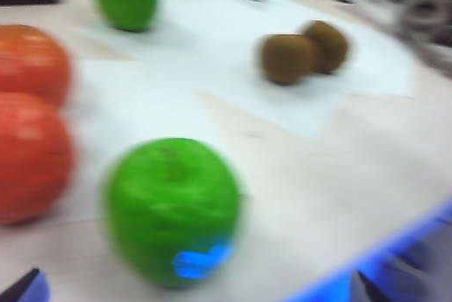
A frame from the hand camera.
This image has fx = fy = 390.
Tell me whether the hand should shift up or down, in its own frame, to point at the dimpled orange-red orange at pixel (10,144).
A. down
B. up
A. down
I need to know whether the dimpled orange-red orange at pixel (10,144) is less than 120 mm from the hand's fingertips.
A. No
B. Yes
A. No
